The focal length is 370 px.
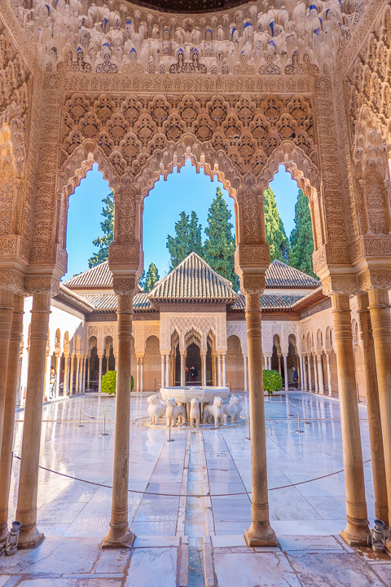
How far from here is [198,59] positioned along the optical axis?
4086 millimetres

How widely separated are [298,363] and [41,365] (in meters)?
23.5

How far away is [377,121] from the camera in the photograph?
3.46 meters

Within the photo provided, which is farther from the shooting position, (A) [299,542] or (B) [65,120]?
(B) [65,120]

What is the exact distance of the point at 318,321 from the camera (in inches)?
771

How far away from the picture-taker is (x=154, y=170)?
165 inches

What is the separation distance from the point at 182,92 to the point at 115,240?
6.20 feet

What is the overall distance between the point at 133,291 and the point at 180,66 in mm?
2589

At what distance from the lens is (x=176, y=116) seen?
4234 mm

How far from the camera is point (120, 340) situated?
12.8 feet

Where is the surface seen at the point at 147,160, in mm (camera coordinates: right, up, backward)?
(-542, 1488, -4133)

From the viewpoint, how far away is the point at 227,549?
3242mm

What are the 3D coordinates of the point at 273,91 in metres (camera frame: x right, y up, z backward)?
(0.90, 2.34, -4.29)

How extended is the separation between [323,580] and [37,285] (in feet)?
11.8

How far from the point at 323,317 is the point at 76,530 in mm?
16913

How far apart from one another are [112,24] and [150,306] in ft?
62.6

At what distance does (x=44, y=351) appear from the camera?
3.79 meters

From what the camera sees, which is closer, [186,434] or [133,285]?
[133,285]

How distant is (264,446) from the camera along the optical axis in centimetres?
362

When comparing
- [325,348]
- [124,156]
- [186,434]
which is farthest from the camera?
[325,348]

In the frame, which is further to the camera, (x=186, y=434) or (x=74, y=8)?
(x=186, y=434)

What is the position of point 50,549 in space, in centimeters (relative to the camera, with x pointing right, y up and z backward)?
(-129, -228, -331)

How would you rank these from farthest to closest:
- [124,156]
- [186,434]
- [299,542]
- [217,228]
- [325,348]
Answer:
[217,228], [325,348], [186,434], [124,156], [299,542]
